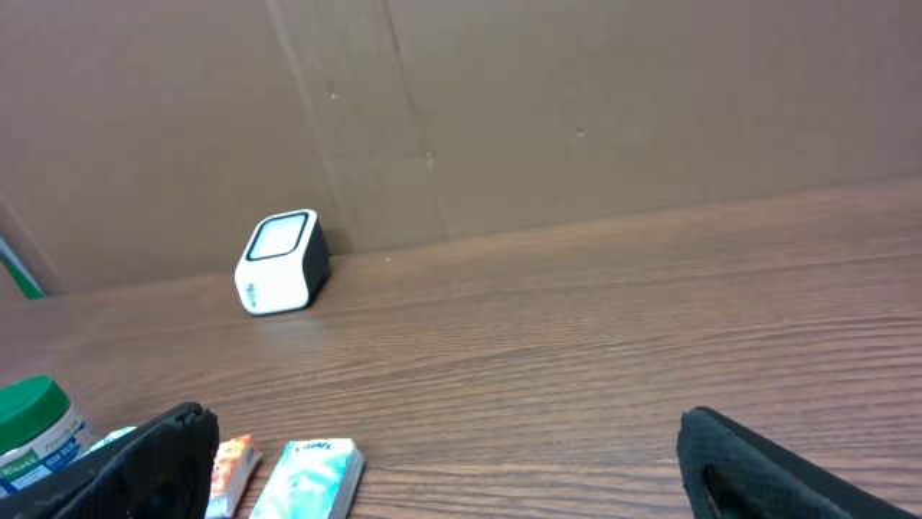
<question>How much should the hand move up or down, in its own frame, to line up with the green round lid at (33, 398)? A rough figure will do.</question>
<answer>Down: 14 cm</answer>
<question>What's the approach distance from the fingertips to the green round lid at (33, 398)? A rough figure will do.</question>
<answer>17 cm</answer>
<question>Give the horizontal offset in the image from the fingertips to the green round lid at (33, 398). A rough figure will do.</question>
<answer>Left: 28 cm</answer>
